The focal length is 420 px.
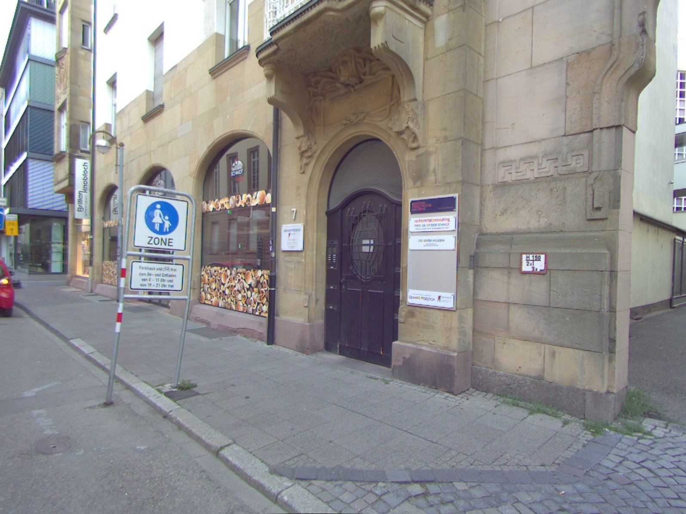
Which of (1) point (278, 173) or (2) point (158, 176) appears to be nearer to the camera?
(1) point (278, 173)

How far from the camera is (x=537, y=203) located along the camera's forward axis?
4.35 metres

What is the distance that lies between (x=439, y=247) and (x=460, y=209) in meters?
0.44

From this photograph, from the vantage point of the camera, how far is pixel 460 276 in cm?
462

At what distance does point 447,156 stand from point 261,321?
13.6 feet

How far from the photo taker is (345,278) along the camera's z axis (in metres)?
6.19

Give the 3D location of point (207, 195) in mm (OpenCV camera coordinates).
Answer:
(-3101, -1346, 9495)

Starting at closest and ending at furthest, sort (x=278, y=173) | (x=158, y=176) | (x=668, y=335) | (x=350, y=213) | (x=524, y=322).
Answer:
(x=524, y=322) < (x=350, y=213) < (x=278, y=173) < (x=668, y=335) < (x=158, y=176)

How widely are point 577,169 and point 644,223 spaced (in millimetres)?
8610

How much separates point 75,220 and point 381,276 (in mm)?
17723

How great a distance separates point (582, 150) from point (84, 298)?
13143mm

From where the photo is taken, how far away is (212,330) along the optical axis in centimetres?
794

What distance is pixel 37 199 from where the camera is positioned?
27.1 m

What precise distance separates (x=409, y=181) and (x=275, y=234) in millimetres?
2721

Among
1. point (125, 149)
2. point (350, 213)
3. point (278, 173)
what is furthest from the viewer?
point (125, 149)

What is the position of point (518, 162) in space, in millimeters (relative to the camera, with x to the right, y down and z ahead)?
(1824, -948, 4515)

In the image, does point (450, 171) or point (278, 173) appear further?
point (278, 173)

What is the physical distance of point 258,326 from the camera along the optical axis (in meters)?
7.19

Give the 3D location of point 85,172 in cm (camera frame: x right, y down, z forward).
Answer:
(-975, -309, 1553)

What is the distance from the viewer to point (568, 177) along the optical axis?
13.5ft

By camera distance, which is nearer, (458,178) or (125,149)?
(458,178)

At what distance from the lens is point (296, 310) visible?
6467 millimetres

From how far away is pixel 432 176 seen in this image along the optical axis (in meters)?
4.78
